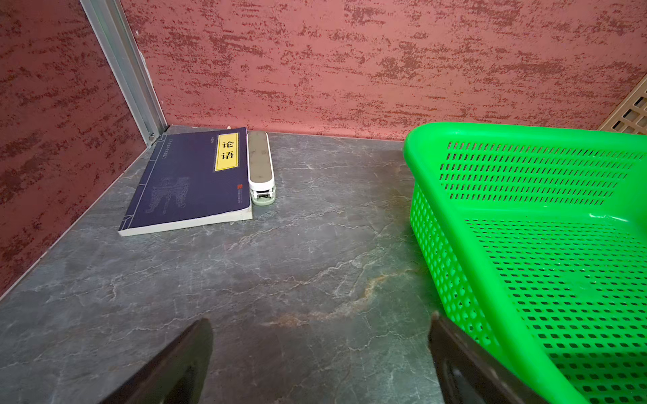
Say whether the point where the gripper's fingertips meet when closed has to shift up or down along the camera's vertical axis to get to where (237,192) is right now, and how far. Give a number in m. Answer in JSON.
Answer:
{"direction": "up", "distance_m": 0.060}

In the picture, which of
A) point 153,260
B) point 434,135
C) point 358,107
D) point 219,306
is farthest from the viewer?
point 358,107

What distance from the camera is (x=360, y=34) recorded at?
35.4 centimetres

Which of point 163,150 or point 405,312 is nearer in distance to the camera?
point 405,312

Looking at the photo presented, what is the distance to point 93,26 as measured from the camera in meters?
0.314

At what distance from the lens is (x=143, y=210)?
250mm

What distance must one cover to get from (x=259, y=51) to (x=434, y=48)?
0.284 m

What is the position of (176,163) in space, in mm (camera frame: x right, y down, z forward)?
(-199, -47, 311)

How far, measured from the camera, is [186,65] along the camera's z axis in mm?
380

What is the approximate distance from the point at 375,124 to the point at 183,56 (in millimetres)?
353

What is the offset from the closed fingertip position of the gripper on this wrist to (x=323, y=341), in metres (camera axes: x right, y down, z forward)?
(0.002, 0.056, 0.087)

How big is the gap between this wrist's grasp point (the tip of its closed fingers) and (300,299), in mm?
116

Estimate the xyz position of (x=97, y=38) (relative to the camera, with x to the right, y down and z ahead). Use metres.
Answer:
(-0.319, -0.217, 0.323)

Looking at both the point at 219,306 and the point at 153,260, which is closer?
the point at 219,306

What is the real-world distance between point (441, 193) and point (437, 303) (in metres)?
0.107

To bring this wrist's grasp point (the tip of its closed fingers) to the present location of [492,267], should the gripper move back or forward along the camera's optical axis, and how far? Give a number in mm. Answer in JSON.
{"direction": "forward", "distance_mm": 27}

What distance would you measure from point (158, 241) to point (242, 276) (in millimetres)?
99

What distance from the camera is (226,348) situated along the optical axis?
0.173 meters

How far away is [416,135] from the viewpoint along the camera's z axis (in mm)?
232

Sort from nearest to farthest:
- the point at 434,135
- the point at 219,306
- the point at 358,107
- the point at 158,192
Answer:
1. the point at 219,306
2. the point at 434,135
3. the point at 158,192
4. the point at 358,107

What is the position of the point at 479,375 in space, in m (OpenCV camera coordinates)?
(0.047, 0.049, 0.067)

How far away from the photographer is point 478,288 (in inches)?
4.62

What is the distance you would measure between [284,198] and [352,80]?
24.2 cm

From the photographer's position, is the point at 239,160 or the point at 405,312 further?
the point at 239,160

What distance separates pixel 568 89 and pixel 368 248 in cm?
48.6

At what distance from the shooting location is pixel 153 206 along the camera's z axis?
25.5cm

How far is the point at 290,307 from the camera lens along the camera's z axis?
19.8cm
